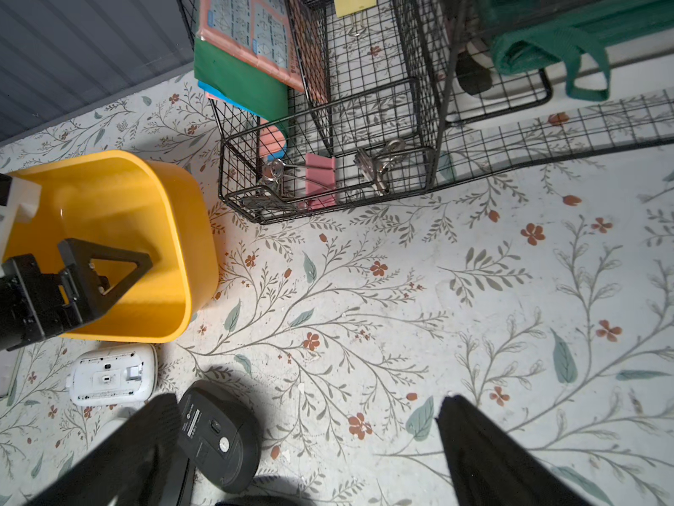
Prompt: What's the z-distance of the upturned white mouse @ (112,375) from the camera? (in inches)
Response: 11.1 in.

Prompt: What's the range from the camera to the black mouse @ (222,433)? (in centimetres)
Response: 23.7 cm.

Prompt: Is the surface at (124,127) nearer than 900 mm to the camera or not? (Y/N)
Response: Y.

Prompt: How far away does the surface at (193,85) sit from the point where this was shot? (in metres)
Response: 0.413 m.

